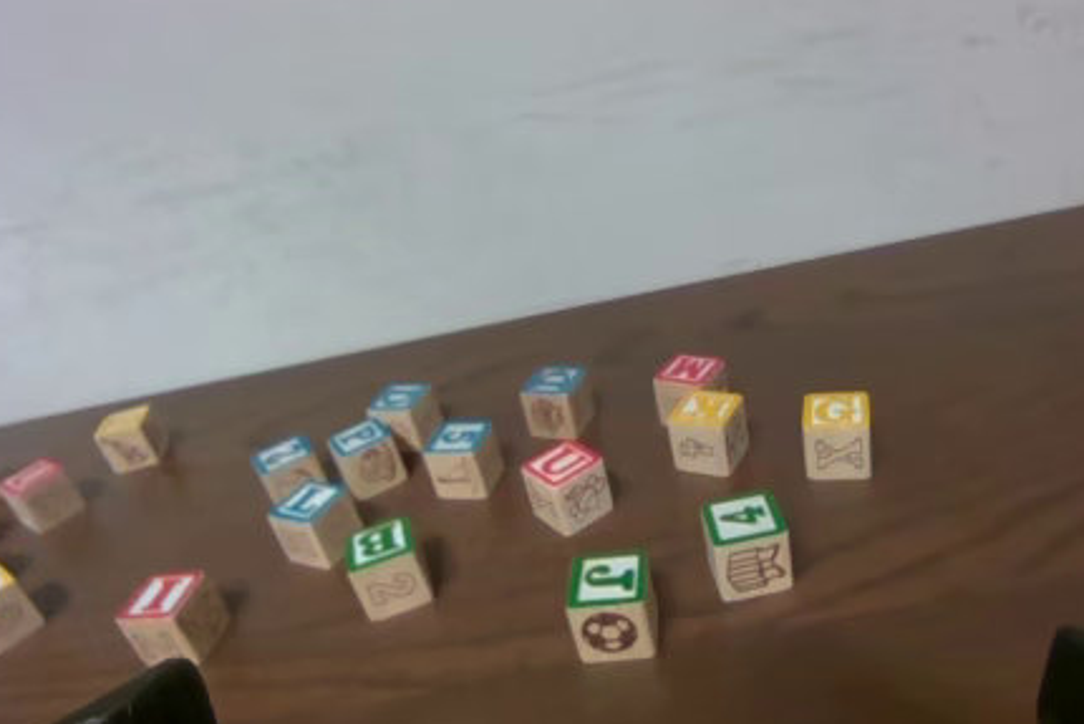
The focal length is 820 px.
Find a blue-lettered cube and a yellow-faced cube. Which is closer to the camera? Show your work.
Blue-lettered cube: at (364, 447), depth ~ 44.3 cm
Yellow-faced cube: at (709, 414), depth ~ 40.2 cm
Compare the depths: 40.2 < 44.3
Closer: yellow-faced cube
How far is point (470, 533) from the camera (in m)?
0.408
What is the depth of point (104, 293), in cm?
60.1
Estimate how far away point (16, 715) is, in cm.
36.0
